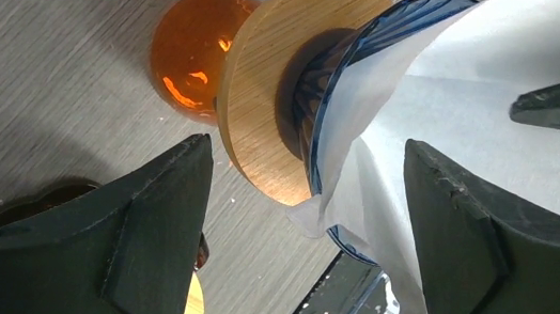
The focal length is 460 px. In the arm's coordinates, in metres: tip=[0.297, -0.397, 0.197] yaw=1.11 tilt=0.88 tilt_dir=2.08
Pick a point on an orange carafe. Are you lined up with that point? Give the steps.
Orange carafe: at (202, 21)
Spot straight below the gripper: (255, 121)
Error right in the image ≈ 0.031 m, ignoring height (the point only appears left of the landing spot because of the viewpoint)
Error up in the image ≈ 0.033 m
Image right, in the arm's axes = (cos(yaw), sin(yaw)) = (cos(1.11), sin(1.11)) = (0.445, 0.896)
Image up, in the arm's axes = (-sin(yaw), cos(yaw)) = (-0.896, 0.445)
Move = error right · image right + error up · image up = 0.031 · (0.445, 0.896) + 0.033 · (-0.896, 0.445) = (-0.016, 0.042) m
New position = tip + move = (0.297, -0.397) + (-0.016, 0.042) = (0.281, -0.355) m
Length of the move = √((-0.016)² + 0.042²) = 0.045 m
Lined up (within 0.02 m)? 0.045 ≥ 0.02, so no
